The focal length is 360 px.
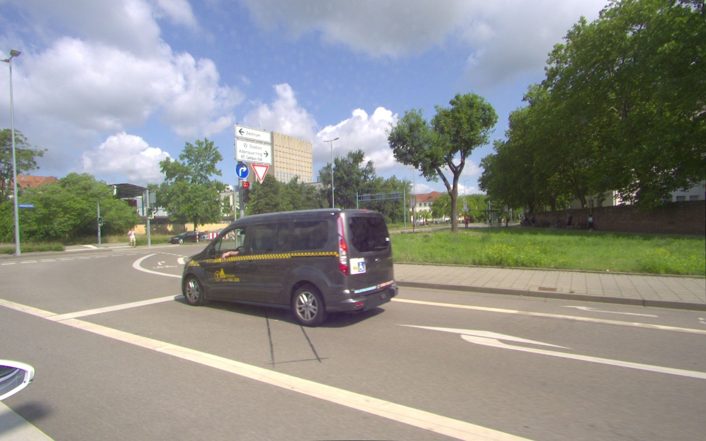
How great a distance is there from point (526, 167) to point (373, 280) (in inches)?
1666

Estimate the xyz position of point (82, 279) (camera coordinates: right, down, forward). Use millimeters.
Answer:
(-8602, 1584, 11449)

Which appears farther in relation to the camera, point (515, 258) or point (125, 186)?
point (125, 186)

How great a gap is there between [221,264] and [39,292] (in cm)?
585

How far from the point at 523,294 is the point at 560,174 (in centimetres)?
3884

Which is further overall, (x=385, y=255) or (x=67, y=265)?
(x=67, y=265)

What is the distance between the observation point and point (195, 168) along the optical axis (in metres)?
59.1

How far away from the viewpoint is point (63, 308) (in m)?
7.09

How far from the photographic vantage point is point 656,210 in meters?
26.8

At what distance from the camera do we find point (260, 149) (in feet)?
47.6

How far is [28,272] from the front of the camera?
1317 centimetres

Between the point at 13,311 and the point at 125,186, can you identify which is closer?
the point at 13,311

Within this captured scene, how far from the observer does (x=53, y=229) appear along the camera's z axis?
48.2m

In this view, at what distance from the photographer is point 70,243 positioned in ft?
138

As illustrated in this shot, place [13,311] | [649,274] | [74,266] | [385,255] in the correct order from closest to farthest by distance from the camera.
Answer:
[385,255] < [13,311] < [649,274] < [74,266]

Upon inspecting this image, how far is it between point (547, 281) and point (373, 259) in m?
5.50

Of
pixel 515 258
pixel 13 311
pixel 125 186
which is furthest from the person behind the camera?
pixel 125 186

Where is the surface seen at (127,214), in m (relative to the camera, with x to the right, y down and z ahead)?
(-28.90, -1.56, 46.19)

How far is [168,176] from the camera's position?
180 feet

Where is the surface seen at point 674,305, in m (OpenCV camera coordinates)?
(5.90, 1.39, 6.63)

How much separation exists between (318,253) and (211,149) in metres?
57.5

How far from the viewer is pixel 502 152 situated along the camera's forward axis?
159 ft

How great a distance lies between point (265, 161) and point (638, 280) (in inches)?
498
